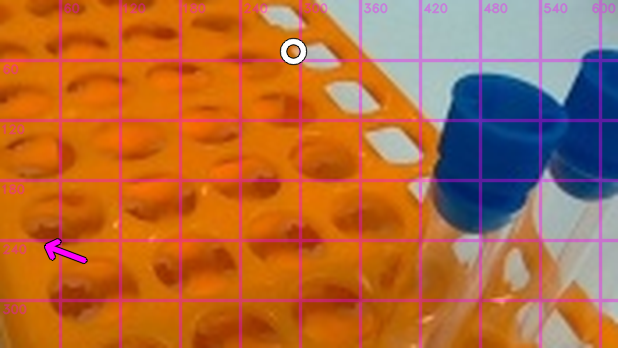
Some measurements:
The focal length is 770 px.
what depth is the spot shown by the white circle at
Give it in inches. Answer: Approximately 9.5 inches.
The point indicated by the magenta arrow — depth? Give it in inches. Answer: Approximately 6.5 inches.
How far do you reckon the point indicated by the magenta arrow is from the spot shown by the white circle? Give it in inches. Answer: Approximately 4.2 inches.
